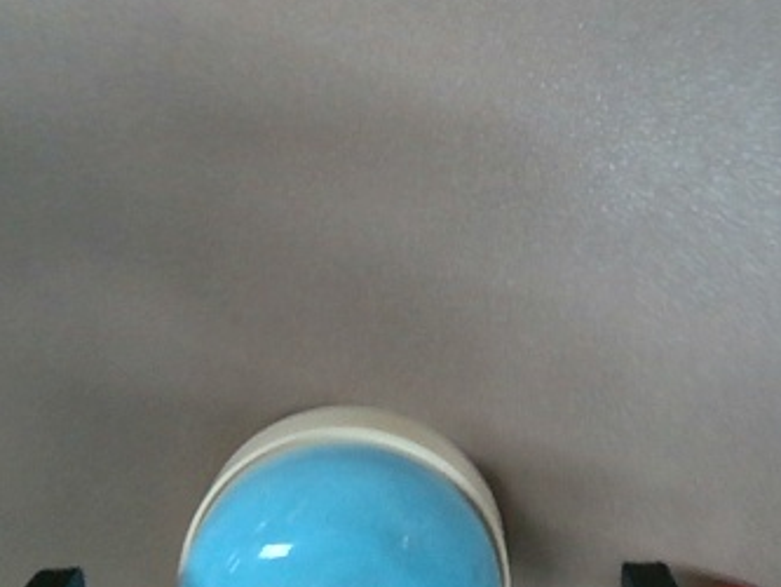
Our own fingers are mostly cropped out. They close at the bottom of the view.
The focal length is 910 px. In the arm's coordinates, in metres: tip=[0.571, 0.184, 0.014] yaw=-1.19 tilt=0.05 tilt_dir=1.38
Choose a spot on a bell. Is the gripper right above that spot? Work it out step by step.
Bell: at (341, 585)
Where the gripper would land: (354, 581)
Gap right in the picture ~ 0.000 m
Gap up in the picture ~ 0.008 m
Picture right, in the arm's axes = (cos(yaw), sin(yaw)) = (cos(-1.19), sin(-1.19)) = (0.372, -0.928)
Picture up, in the arm's axes = (-sin(yaw), cos(yaw)) = (0.928, 0.372)
Move = gap right * picture right + gap up * picture up = 0.000 * (0.372, -0.928) + 0.008 * (0.928, 0.372) = (0.007, 0.003) m
Goal = tip + move = (0.571, 0.184) + (0.007, 0.003) = (0.578, 0.187) m
Distance to move = sqrt(0.007**2 + 0.003**2) = 0.008 m
Lined up (within 0.02 m)? 0.008 < 0.02, so yes
